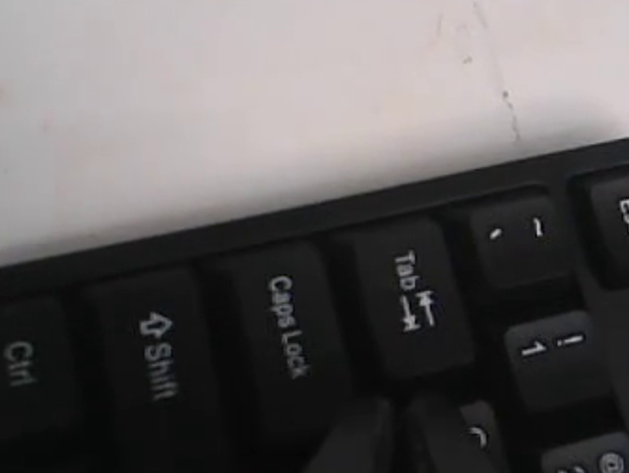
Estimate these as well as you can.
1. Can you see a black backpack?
nope
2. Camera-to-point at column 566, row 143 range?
Estimated at 17.1cm.
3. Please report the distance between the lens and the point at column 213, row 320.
About 13.5cm.
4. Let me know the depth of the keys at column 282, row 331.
The depth is 13.4cm.
